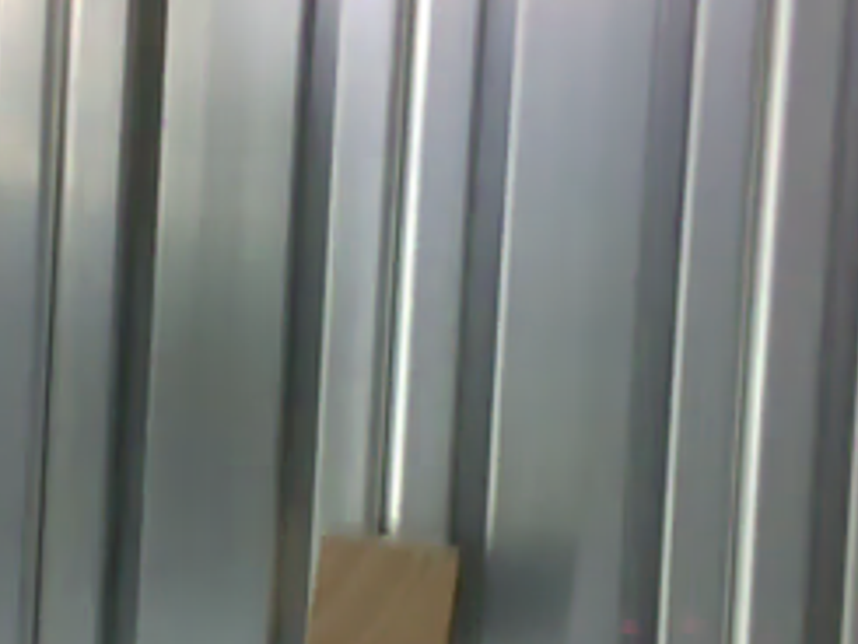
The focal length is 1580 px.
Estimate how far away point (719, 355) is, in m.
0.354
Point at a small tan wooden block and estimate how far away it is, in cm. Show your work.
Position in the image: (376, 642)
Edge pixels: (314, 604), (449, 621)
Apparent size = sqrt((449 - 314)^2 + (621 - 604)^2) = 136 px
True size: about 2.9 cm
Depth = focal length * true size / apparent size = 1580 * 2.9 / 136 = 33.7 cm
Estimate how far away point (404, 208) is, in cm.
36.1
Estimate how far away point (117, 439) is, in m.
0.367
